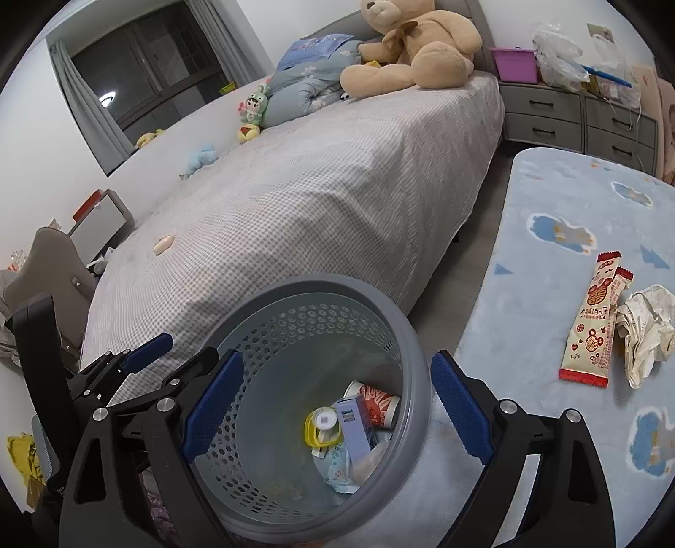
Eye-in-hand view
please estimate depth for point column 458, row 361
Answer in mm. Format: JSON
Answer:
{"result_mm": 172}
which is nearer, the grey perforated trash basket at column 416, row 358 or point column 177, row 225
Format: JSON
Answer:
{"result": "grey perforated trash basket at column 416, row 358"}
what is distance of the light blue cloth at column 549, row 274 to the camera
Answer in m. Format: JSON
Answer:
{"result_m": 0.180}
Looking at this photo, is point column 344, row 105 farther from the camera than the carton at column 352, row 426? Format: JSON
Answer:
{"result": true}
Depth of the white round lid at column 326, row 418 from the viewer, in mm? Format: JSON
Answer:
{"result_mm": 388}
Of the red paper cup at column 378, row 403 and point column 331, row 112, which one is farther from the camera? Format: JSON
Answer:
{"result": "point column 331, row 112"}
